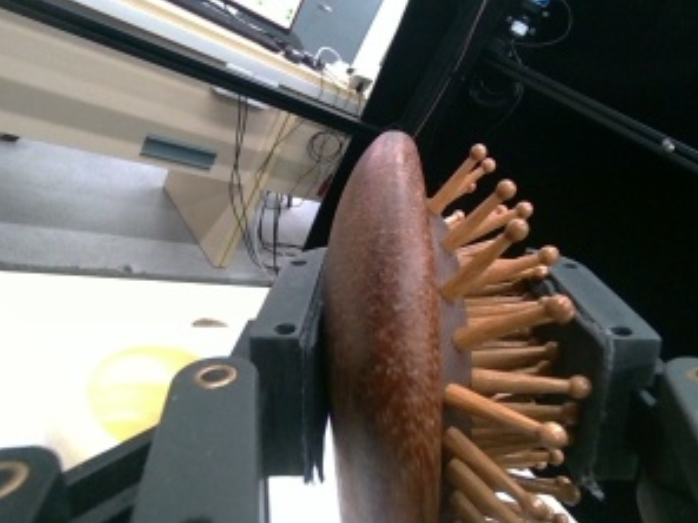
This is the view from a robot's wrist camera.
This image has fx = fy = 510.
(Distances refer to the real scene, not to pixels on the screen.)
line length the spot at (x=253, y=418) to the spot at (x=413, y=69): 143.6 cm
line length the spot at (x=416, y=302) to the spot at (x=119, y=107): 145.9 cm
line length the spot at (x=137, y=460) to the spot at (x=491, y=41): 150.4 cm
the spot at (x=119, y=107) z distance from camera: 134.3 cm
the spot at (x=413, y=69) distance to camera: 138.1 cm
